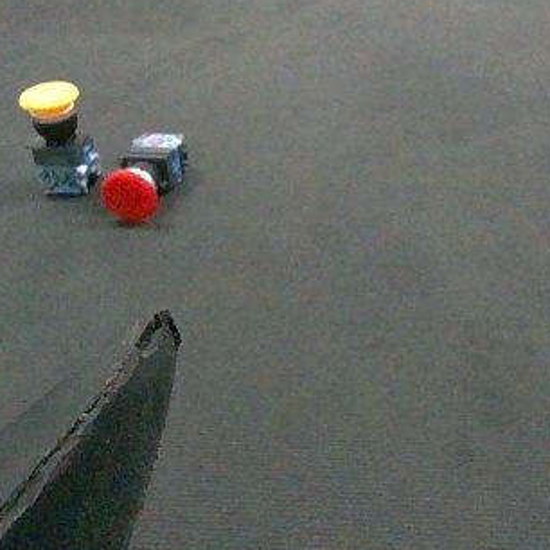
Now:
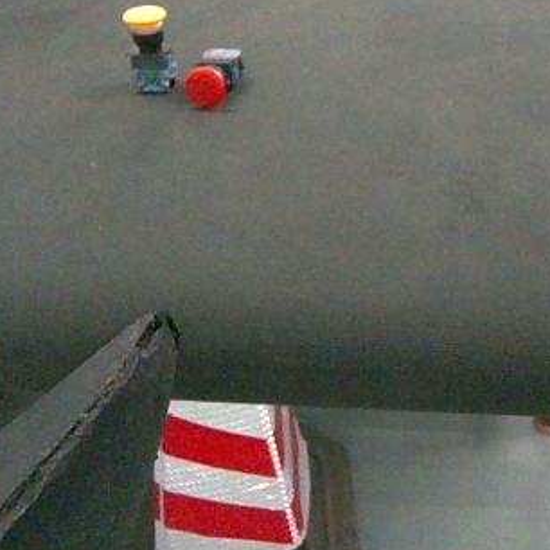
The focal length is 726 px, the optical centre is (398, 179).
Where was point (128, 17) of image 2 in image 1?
[30, 99]
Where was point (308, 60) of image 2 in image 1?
[276, 139]
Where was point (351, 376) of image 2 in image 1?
out of view
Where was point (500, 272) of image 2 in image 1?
out of view
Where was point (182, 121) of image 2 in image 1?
[96, 246]
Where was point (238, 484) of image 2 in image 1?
out of view
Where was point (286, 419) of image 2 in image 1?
hidden
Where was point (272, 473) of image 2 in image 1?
out of view
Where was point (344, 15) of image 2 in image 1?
[326, 68]
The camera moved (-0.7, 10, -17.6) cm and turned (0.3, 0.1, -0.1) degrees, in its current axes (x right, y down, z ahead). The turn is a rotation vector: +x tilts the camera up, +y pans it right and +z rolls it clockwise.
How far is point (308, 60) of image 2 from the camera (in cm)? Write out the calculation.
Same point in image 1: (276, 139)
Lens distortion: small
Corrected for the turn = (276, 139) rotated by (-0.3, -0.1, 0.1) degrees = (275, 143)
Disparity in y = 143 − 60 = 83 px
Pixels from centre = 143 − 179 = -36 px
Depth = (focal length × move down − pixels from centre × move ahead) ÷ disparity = (726 × 10 − (-36) × (-17.6)) ÷ 83 = (7260 − 633.6) ÷ 83 = 6626.4 ÷ 83 = 79.8 cm
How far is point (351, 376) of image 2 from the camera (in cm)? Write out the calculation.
Same point in image 1: out of view, so can't triangulate
Depth ≈ 45.0 cm
